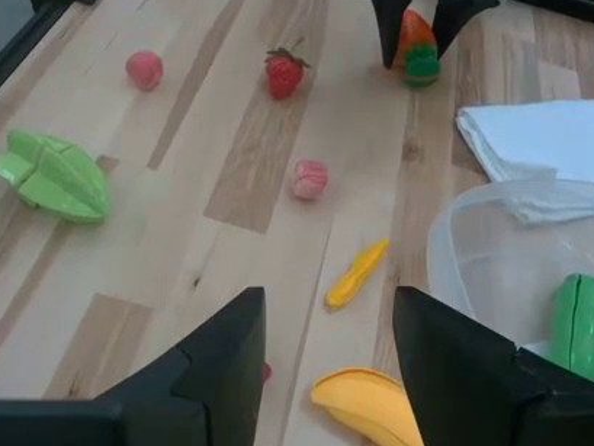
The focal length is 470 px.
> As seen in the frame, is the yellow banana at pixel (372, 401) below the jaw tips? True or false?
true
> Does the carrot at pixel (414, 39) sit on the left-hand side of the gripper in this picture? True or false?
false
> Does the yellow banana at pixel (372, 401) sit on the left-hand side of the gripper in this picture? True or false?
false
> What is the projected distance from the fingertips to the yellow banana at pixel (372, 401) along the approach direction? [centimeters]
11.0 cm
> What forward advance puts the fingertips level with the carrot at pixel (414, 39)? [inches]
14.4 in
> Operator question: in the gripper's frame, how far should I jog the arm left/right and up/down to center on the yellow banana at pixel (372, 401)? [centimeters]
right by 3.7 cm and down by 12.3 cm
